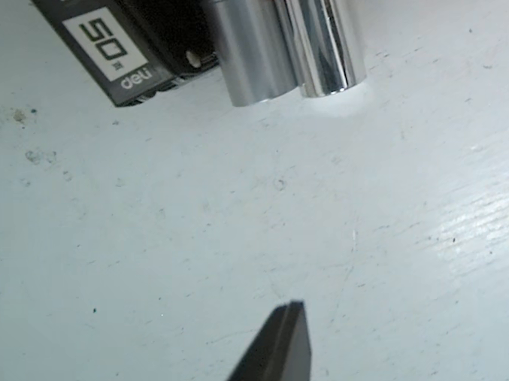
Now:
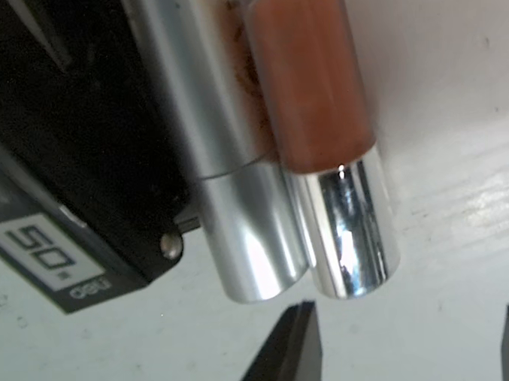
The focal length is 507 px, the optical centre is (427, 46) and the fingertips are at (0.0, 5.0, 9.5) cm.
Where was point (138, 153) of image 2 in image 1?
out of view
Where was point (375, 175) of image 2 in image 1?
[341, 5]
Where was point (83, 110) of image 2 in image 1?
out of view
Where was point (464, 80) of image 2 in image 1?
out of view
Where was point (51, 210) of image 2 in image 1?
[113, 7]
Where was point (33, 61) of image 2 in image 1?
out of view
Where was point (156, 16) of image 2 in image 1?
out of view
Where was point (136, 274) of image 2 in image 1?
[170, 70]
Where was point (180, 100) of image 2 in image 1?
out of view
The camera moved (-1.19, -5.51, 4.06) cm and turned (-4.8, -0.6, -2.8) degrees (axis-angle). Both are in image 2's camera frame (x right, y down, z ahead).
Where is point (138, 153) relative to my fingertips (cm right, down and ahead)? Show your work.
Match in image 1: out of view, so can't triangulate
Depth by eye ~ 11.6 cm
Right of the camera = (x - centre x) * depth / focal length = (138 - 427) * 11.6 / 507 = -6.6 cm
Down from the camera = (y - centre y) * depth / focal length = (153 - 46) * 11.6 / 507 = 2.4 cm
From the fingertips = (right, down, depth) - fingertips = (-6.6, 2.4, 11.6) - (0.0, 5.0, 9.5) = (-6.6, -2.6, 2.1) cm
Between the fingers? no
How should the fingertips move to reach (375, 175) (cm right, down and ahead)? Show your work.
Match in image 1: (341, 5)
Lens distortion: small
With the camera's turn undone = (341, 5) rotated by (4.8, 0.6, 2.8) degrees = (349, -42)
Disparity in y = -42 - 175 = -217 px
Pixels from centre = -42 - 46 = -88 px
Depth = (focal length * move down - pixels from centre * move ahead) / disparity = (507 * (-5.51) - (-88) * 4.06) / (-217) = (-2793.57 - (-357.28)) / (-217) = -2436.29 / (-217) = 11.2 cm
Right of the camera ~ -1.1 cm
Down from the camera ~ 2.7 cm
From the fingertips = (right, down, depth) - fingertips = (-1.1, 2.7, 11.2) - (0.0, 5.0, 9.5) = (-1.1, -2.3, 1.7) cm
Between the fingers? no
